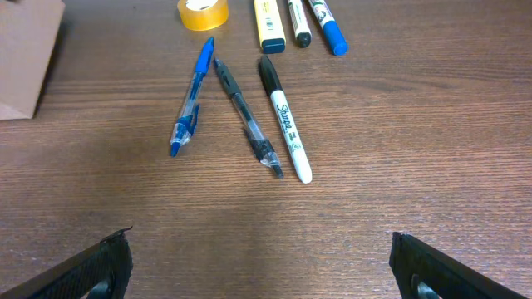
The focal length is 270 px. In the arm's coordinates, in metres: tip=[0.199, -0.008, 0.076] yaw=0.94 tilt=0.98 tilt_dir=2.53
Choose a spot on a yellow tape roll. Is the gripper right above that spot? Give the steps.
Yellow tape roll: at (204, 13)
Where the gripper would land: (268, 277)
Gap right in the image: about -0.068 m
Gap up in the image: about 0.256 m
Image right, in the arm's axes = (cos(yaw), sin(yaw)) = (cos(0.94), sin(0.94)) = (0.590, 0.808)
Image up, in the arm's axes = (-sin(yaw), cos(yaw)) = (-0.808, 0.590)
Move = gap right * image right + gap up * image up = -0.068 * (0.590, 0.808) + 0.256 * (-0.808, 0.590) = (-0.247, 0.096) m
Goal = tip + move = (0.199, -0.008) + (-0.247, 0.096) = (-0.048, 0.088) m
Distance to move = sqrt((-0.247)^2 + 0.096^2) = 0.265 m
Lined up (within 0.02 m)? 0.265 >= 0.02, so no
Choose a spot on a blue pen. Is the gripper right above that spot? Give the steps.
Blue pen: at (187, 120)
Where the gripper would land: (268, 277)
Gap right in the image: about -0.068 m
Gap up in the image: about 0.119 m
Image right, in the arm's axes = (cos(yaw), sin(yaw)) = (cos(0.94), sin(0.94)) = (0.590, 0.808)
Image up, in the arm's axes = (-sin(yaw), cos(yaw)) = (-0.808, 0.590)
Move = gap right * image right + gap up * image up = -0.068 * (0.590, 0.808) + 0.119 * (-0.808, 0.590) = (-0.136, 0.015) m
Goal = tip + move = (0.199, -0.008) + (-0.136, 0.015) = (0.063, 0.007) m
Distance to move = sqrt((-0.136)^2 + 0.015^2) = 0.137 m
Lined up (within 0.02 m)? 0.137 >= 0.02, so no
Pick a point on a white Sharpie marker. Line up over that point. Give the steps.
White Sharpie marker: at (267, 70)
Where the gripper would land: (268, 277)
Gap right in the image: about -0.001 m
Gap up in the image: about 0.174 m
Image right, in the arm's axes = (cos(yaw), sin(yaw)) = (cos(0.94), sin(0.94)) = (0.590, 0.808)
Image up, in the arm's axes = (-sin(yaw), cos(yaw)) = (-0.808, 0.590)
Move = gap right * image right + gap up * image up = -0.001 * (0.590, 0.808) + 0.174 * (-0.808, 0.590) = (-0.141, 0.102) m
Goal = tip + move = (0.199, -0.008) + (-0.141, 0.102) = (0.058, 0.094) m
Distance to move = sqrt((-0.141)^2 + 0.102^2) = 0.174 m
Lined up before the move (within 0.02 m)? 0.174 >= 0.02, so no
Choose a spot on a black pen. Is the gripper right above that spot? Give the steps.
Black pen: at (261, 145)
Where the gripper would land: (268, 277)
Gap right in the image: about -0.005 m
Gap up in the image: about 0.094 m
Image right, in the arm's axes = (cos(yaw), sin(yaw)) = (cos(0.94), sin(0.94)) = (0.590, 0.808)
Image up, in the arm's axes = (-sin(yaw), cos(yaw)) = (-0.808, 0.590)
Move = gap right * image right + gap up * image up = -0.005 * (0.590, 0.808) + 0.094 * (-0.808, 0.590) = (-0.079, 0.051) m
Goal = tip + move = (0.199, -0.008) + (-0.079, 0.051) = (0.120, 0.043) m
Distance to move = sqrt((-0.079)^2 + 0.051^2) = 0.094 m
Lined up (within 0.02 m)? 0.094 >= 0.02, so no
